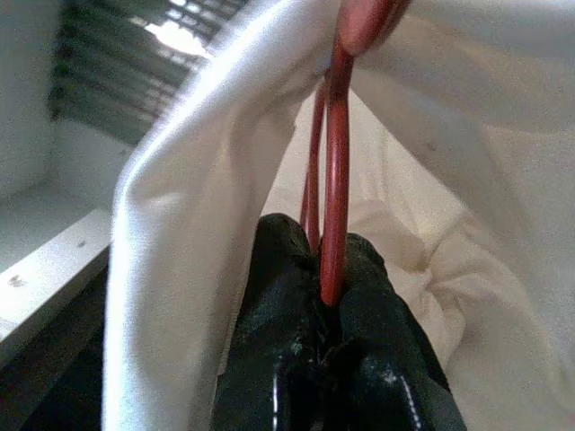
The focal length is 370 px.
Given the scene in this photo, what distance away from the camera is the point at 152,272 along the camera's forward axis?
65 mm

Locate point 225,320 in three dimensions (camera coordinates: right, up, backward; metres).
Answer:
(-0.012, -0.020, -0.067)

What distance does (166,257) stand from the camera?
0.217ft

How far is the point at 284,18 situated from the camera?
67mm

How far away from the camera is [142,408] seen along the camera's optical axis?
0.06 m

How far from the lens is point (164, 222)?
0.219 ft

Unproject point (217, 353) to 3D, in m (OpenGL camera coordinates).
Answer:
(-0.013, -0.026, -0.067)

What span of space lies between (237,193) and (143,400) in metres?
0.04

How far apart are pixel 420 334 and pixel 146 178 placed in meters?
0.06

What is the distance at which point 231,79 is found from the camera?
0.07 meters

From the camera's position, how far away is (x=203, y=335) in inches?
2.58

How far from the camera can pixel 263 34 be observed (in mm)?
68

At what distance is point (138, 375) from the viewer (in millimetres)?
64

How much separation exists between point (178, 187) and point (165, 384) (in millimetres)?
36

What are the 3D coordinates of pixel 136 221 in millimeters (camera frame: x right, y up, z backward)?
(-29, -2, -67)

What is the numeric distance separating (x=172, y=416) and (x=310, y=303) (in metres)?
0.03
